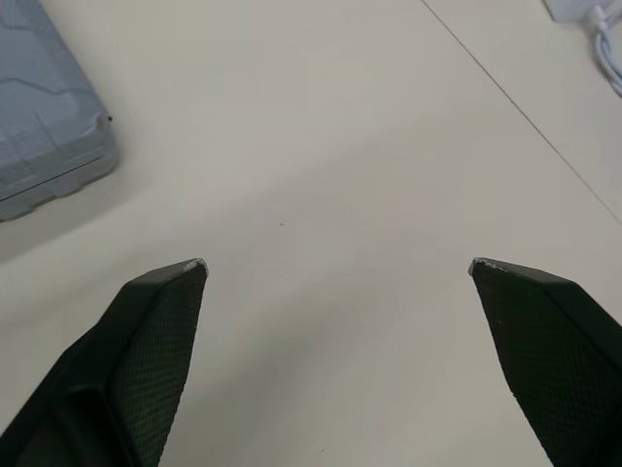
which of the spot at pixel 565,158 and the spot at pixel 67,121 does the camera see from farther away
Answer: spot at pixel 565,158
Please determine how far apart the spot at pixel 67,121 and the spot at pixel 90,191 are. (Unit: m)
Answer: 0.036
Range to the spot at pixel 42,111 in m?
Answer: 0.190
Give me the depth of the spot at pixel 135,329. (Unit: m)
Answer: 0.062
